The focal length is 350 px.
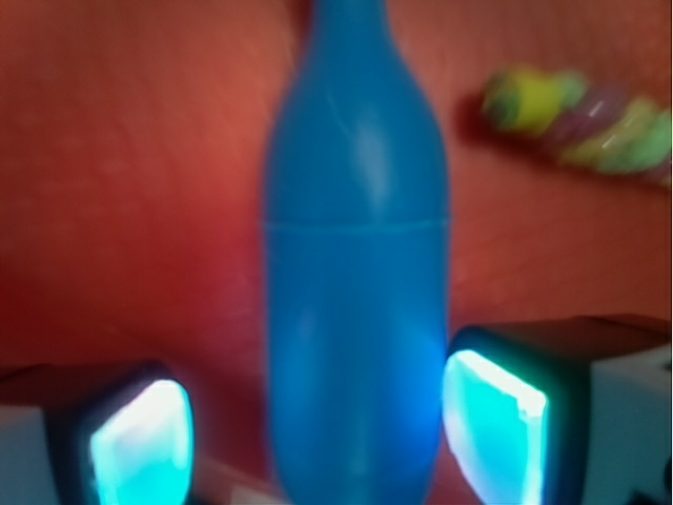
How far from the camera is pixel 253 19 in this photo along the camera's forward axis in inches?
3.50

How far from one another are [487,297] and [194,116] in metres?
0.100

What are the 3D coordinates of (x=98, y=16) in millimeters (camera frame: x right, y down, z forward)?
(-60, -65, 85)

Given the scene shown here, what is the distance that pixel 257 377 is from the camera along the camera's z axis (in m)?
0.101

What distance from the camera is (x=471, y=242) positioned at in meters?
0.103

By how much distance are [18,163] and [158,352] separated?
0.218ft

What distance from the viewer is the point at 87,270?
9.4cm

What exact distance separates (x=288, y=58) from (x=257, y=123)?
0.75 inches

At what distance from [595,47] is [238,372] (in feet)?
0.489

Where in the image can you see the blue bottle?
(355,274)

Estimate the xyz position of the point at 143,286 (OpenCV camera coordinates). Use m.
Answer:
(-0.049, 0.008, 0.096)

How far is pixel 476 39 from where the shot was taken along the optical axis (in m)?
0.096

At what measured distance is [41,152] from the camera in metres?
0.090

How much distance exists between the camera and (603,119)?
87 millimetres

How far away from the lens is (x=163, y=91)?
0.089 m
